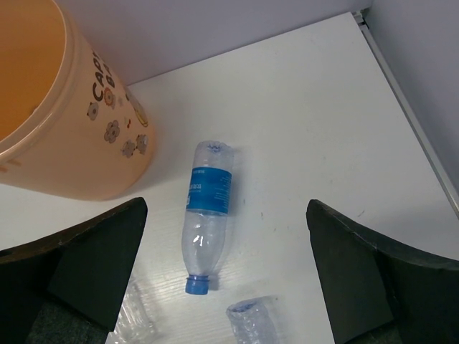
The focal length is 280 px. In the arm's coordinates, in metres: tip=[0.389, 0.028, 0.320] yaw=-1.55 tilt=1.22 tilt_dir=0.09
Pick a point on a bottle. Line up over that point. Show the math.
Bottle: at (203, 236)
Going straight down, the gripper lands at: (273, 247)
Gap right in the picture ≈ -0.094 m
Gap up in the picture ≈ 0.013 m
Picture right, in the arm's axes = (cos(yaw), sin(yaw)) = (cos(-1.55), sin(-1.55)) = (0.021, -1.000)
Picture up, in the arm's axes = (-sin(yaw), cos(yaw)) = (1.000, 0.021)
Move = gap right × picture right + gap up × picture up = -0.094 × (0.021, -1.000) + 0.013 × (1.000, 0.021) = (0.011, 0.094) m
Goal = tip + move = (0.389, 0.028) + (0.011, 0.094) = (0.400, 0.122) m
Length of the move = √(0.011² + 0.094²) = 0.095 m
Already lined up (within 0.02 m)? 0.095 ≥ 0.02, so no
